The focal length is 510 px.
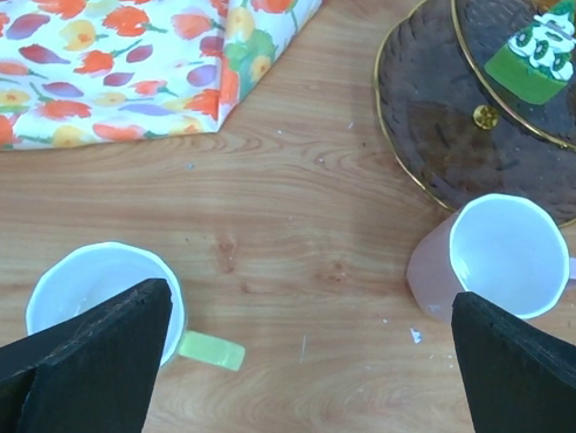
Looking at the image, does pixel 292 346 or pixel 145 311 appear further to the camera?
pixel 292 346

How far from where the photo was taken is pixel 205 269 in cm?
40.2

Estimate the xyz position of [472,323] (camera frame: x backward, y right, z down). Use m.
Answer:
(-0.125, 0.047, 0.027)

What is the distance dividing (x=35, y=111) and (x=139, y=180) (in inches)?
3.52

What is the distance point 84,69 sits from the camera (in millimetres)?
434

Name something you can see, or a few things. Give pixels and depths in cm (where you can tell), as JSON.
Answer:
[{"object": "green cake", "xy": [539, 49], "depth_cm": 31.6}, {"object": "pink mug", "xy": [504, 254], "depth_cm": 35.2}, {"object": "yellow-green mug", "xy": [101, 289]}]

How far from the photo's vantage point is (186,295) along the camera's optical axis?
0.395m

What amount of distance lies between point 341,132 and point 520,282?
19.9 centimetres

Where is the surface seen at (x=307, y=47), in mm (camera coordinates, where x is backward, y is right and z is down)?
(-472, 19, -156)

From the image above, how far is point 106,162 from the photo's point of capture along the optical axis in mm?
418

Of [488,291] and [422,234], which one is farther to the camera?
[422,234]

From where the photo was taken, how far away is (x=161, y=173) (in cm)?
42.1

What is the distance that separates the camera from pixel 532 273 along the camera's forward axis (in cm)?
33.1

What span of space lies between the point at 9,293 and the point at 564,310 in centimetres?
45.3

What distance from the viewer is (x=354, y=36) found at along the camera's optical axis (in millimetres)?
481

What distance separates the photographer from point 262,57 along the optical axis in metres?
0.440

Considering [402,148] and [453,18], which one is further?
[402,148]

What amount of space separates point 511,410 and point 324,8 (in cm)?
45.3
